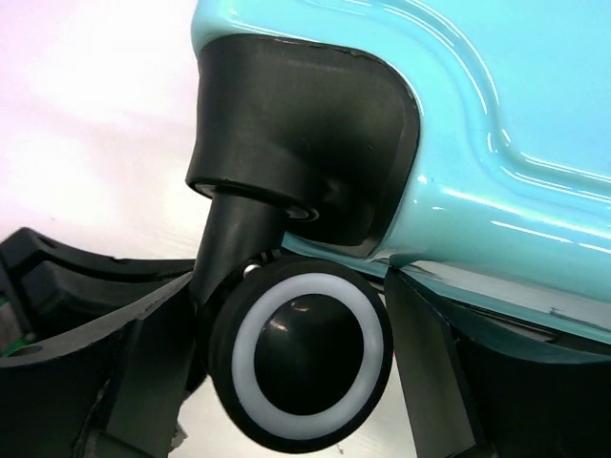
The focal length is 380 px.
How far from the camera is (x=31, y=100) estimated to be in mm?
367

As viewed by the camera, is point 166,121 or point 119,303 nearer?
point 119,303

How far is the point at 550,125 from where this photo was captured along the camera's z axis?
10.1 cm

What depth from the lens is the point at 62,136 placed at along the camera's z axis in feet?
1.174

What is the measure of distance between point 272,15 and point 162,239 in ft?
0.876

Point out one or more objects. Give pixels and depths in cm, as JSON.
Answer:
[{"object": "black caster wheel", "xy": [300, 324], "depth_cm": 10.9}, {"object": "teal shell", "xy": [536, 86], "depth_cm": 10.2}]

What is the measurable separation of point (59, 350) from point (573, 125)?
5.36 inches

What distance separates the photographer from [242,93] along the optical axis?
106mm

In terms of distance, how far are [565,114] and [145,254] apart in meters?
0.318

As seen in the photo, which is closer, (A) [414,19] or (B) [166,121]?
(A) [414,19]

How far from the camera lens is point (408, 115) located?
101 mm

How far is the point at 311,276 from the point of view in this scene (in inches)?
4.34

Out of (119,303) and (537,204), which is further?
(119,303)

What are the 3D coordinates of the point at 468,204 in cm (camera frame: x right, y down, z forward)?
(4.4, -0.7, 10.0)

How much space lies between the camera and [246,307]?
0.346 ft

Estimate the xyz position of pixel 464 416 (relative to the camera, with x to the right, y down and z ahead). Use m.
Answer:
(0.033, 0.038, 0.075)

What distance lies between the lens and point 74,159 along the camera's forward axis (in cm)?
35.3

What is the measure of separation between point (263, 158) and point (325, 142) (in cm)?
1.8
